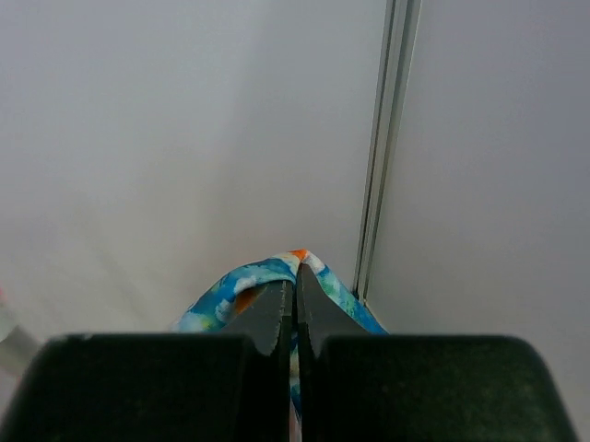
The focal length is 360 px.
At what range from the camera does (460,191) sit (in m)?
0.473

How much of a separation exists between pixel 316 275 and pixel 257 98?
15.48 inches

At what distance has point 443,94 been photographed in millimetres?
454

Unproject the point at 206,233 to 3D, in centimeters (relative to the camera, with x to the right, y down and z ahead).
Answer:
(-14.5, 1.3, 56.5)

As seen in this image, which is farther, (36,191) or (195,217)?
(195,217)

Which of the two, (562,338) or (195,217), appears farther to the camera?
(195,217)

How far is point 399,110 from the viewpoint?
1.761 feet

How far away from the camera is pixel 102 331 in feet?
1.972

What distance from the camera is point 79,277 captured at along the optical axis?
517mm

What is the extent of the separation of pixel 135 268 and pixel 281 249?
0.809 ft

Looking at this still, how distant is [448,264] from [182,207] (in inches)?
15.72

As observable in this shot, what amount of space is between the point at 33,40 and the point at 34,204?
0.618 feet

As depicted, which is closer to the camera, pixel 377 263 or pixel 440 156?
pixel 440 156

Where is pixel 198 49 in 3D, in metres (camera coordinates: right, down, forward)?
(-0.113, -0.199, 0.406)

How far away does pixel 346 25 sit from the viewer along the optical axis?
46.1 cm

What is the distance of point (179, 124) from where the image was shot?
447 mm

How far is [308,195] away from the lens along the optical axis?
1.990 ft

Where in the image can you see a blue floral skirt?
(226, 293)
